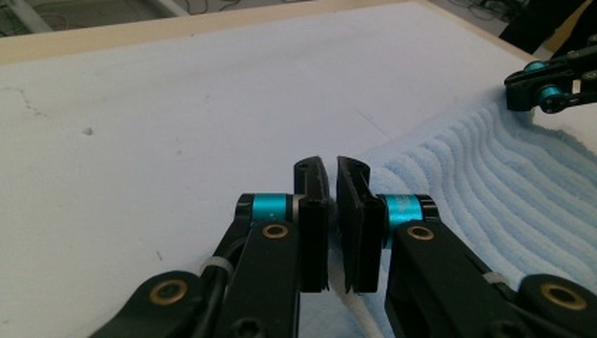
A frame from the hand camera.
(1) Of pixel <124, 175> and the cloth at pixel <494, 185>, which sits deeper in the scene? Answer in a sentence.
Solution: Of the two, pixel <124, 175> and the cloth at pixel <494, 185>, the farther is the cloth at pixel <494, 185>.
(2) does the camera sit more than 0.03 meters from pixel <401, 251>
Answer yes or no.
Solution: Yes
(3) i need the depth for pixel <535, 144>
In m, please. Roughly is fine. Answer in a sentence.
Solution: From the lens, pixel <535, 144> is about 0.26 meters away.
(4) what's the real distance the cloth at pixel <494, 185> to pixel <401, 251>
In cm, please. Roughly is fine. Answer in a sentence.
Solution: The direct distance between the cloth at pixel <494, 185> and pixel <401, 251> works out to 18 centimeters.
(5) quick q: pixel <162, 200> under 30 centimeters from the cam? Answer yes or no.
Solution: Yes
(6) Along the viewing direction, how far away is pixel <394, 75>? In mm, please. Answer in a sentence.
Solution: From where the picture was taken, pixel <394, 75> is about 325 millimeters away.
